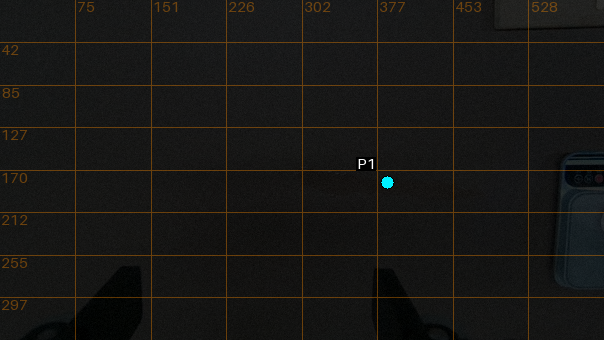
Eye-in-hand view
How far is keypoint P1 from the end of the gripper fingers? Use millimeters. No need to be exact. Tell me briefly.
Close to 446 mm.
